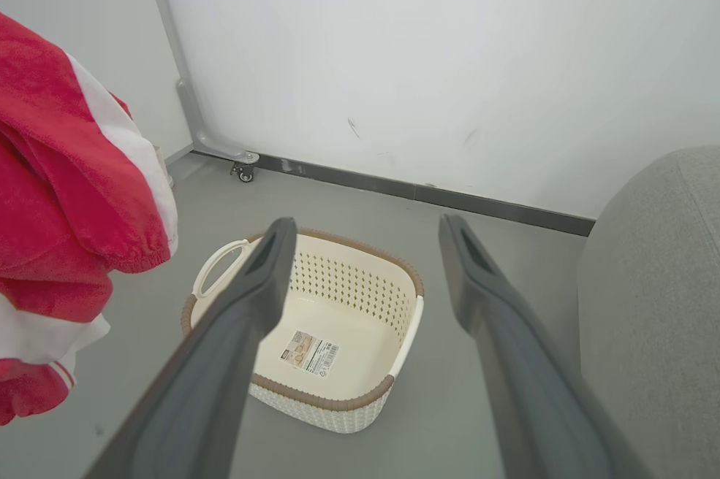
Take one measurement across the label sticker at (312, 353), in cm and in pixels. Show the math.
True size ~ 7.6 cm
Edge pixels: (288, 344), (332, 362)
Apparent size = sqrt((332 - 288)**2 + (362 - 344)**2) = 48 px
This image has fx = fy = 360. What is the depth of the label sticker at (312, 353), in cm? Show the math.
Distance from the camera = focal length * true size / apparent size = 360 * 7.6 / 48 = 57.0 cm
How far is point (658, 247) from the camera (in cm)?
33.0
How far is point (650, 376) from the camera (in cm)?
27.4
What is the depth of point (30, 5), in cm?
56.9
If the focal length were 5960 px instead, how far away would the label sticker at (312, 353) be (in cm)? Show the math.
Distance from the camera = focal length * true size / apparent size = 5960 * 7.6 / 48 = 943.7 cm
